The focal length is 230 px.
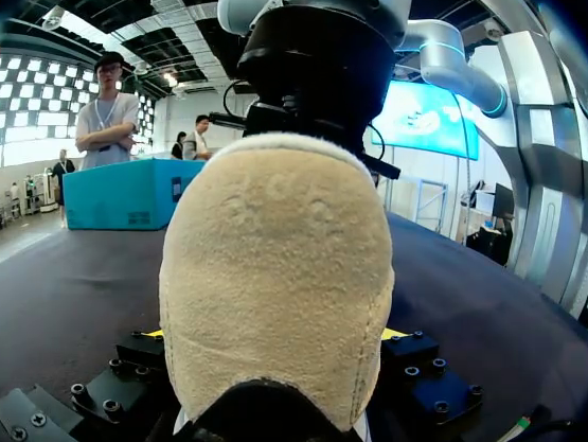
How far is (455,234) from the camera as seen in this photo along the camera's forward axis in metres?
2.644

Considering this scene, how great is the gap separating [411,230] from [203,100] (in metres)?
7.038

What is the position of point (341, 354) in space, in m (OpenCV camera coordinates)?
(0.012, 0.031, 0.045)

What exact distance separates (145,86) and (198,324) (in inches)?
307.88

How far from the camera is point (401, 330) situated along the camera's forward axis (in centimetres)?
15.2

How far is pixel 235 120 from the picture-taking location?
0.453ft

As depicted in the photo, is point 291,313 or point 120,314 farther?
point 120,314

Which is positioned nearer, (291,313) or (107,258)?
(291,313)

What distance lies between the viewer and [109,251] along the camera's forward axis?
25.5cm

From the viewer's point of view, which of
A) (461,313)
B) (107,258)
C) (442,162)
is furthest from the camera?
(442,162)

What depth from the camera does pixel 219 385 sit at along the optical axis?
0.131ft

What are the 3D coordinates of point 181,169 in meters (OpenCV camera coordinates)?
(-0.271, -0.131, 0.489)

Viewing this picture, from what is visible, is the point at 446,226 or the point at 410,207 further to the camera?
the point at 410,207

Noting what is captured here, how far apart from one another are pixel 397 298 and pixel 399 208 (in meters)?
3.740

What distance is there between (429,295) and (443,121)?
197.4 cm

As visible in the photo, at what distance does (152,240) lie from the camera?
32.3cm

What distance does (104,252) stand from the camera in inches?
9.86

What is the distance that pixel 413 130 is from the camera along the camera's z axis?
164.4 centimetres

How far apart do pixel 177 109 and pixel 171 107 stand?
0.256 meters

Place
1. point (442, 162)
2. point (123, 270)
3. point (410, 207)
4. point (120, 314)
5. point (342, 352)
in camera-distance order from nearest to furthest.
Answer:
point (342, 352)
point (120, 314)
point (123, 270)
point (442, 162)
point (410, 207)

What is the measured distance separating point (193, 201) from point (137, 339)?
58 millimetres

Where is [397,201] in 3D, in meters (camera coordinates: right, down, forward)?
(1.782, -0.348, 3.555)

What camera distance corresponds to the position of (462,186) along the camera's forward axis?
2.460m
